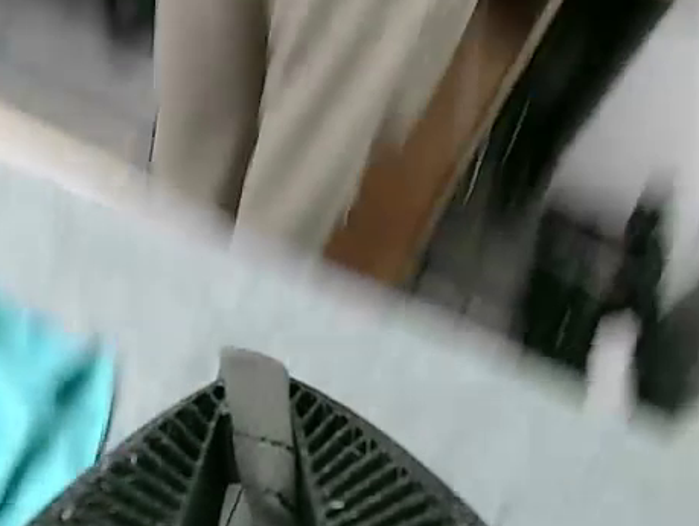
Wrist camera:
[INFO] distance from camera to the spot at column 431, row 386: 0.56 m
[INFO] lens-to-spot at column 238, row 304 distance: 0.57 m
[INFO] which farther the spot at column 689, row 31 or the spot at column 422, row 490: the spot at column 689, row 31
